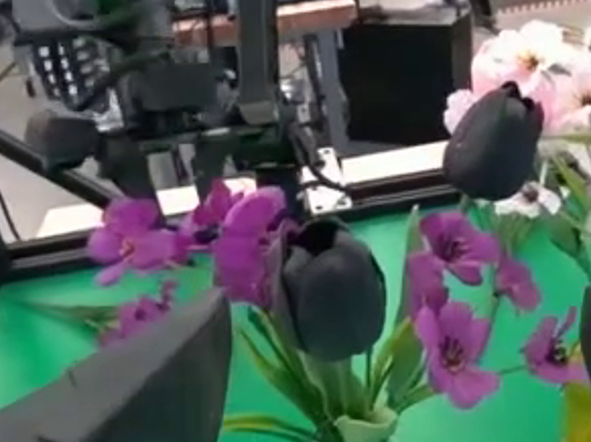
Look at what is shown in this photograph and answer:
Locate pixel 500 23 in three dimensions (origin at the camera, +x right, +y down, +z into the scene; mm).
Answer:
(1334, -1286, 4174)

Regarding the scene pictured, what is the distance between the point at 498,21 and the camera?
4.213 meters

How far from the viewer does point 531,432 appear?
0.502 metres

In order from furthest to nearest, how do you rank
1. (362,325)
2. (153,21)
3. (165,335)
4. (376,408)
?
1. (153,21)
2. (376,408)
3. (362,325)
4. (165,335)

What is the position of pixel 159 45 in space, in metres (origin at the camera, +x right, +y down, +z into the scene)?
(-0.104, -0.136, 0.512)

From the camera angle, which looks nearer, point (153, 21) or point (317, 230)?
point (317, 230)

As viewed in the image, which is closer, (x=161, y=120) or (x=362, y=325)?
(x=362, y=325)

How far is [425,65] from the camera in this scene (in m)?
2.833

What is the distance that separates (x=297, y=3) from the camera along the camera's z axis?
2.170 m

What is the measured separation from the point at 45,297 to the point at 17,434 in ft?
2.611

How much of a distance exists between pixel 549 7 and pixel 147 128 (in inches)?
172.77

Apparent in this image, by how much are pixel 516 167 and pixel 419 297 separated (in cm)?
6.5

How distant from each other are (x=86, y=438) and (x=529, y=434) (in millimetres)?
503

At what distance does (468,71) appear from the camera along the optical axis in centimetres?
291.0

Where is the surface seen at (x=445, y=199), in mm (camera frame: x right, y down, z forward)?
(192, -27, 827)

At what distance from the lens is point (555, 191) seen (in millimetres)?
305

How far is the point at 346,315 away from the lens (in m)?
0.185

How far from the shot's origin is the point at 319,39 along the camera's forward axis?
7.270 ft

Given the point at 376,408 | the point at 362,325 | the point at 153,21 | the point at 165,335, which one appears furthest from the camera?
the point at 153,21

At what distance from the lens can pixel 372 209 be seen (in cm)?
83.2

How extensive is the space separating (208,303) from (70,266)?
80.0 centimetres
